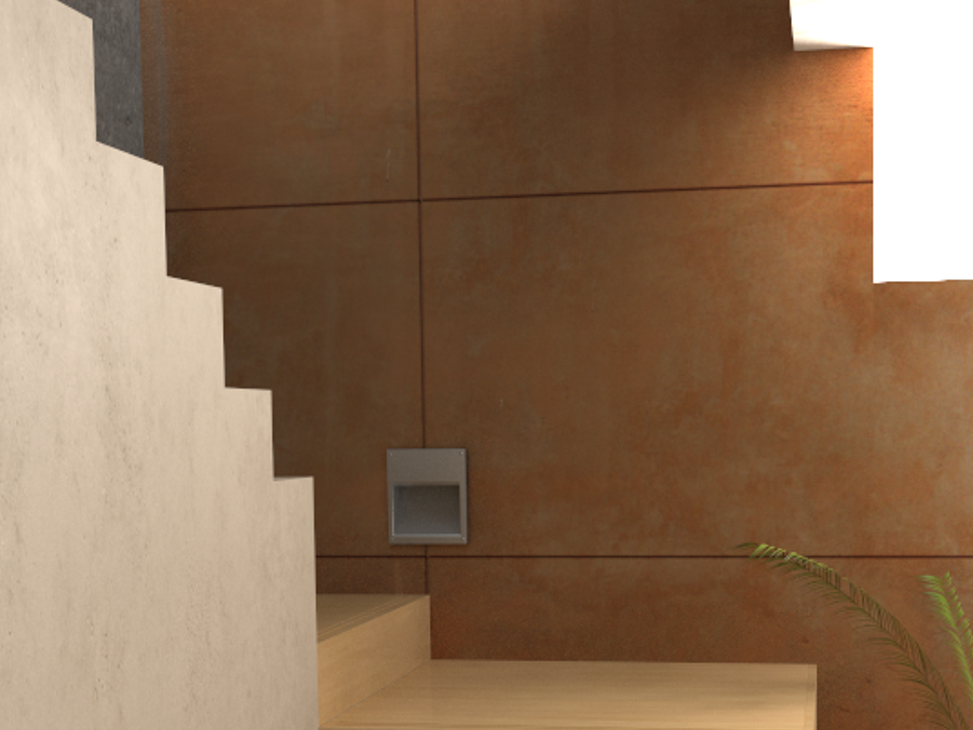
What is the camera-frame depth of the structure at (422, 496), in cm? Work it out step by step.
Opposite edges: (427, 448), (427, 544)
Actual span across the line of sight ≈ 26.5 cm
Span in pixels = 544 - 448 = 96 px
Focal length ≈ 1610 px
Distance from the camera = focal length * actual span / span in pixels = 1610 * 26.5 / 96 = 444.4 cm
